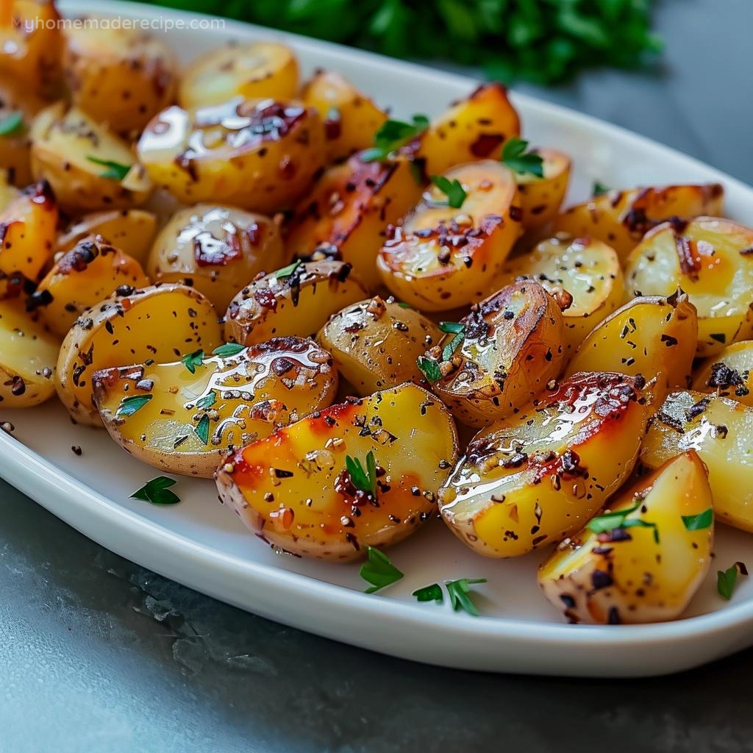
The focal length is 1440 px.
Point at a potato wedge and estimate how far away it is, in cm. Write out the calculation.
Location: (212, 403)
Edges: (105, 426), (336, 373)
Size in pixels = √((336 - 105)² + (426 - 373)²) = 237 px
Real size ≈ 5.1 cm
Distance = focal length × real size / size in pixels = 1440 × 5.1 / 237 = 31.0 cm
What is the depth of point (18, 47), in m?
0.392
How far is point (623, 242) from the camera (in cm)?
35.8
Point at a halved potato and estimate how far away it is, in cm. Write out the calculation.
Location: (327, 491)
Edges: (237, 513), (457, 437)
Size in pixels = √((457 - 237)² + (513 - 437)²) = 233 px
Real size ≈ 4.8 cm
Distance = focal length × real size / size in pixels = 1440 × 4.8 / 233 = 29.7 cm
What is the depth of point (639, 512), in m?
0.281
